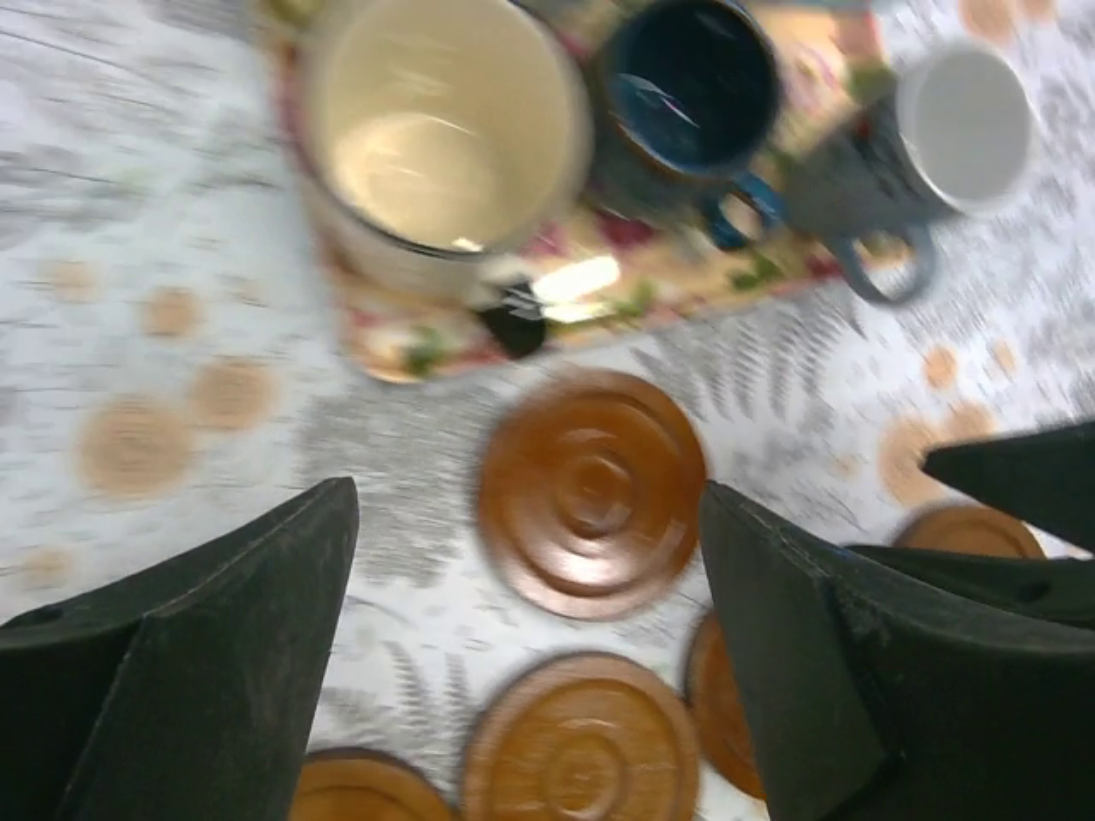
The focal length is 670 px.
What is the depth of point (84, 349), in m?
0.255
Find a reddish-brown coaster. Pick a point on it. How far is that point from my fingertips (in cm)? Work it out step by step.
Where the fingertips would meet: at (527, 498), depth ≈ 14.9 cm
Reddish-brown coaster: at (594, 469), depth ≈ 29.9 cm
Ahead = object depth − fingertip depth = 29.9 − 14.9 = 15.0 cm
Right of the fingertips ≈ 2.8 cm
Down from the fingertips ≈ 0.5 cm
Distance = √(ahead² + right² + down²) = √(15.0² + 2.8² + 0.5²) = 15.3 cm
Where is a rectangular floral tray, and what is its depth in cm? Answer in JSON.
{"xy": [401, 337], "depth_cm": 28.2}
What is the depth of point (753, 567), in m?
0.116
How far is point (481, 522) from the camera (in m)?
0.289
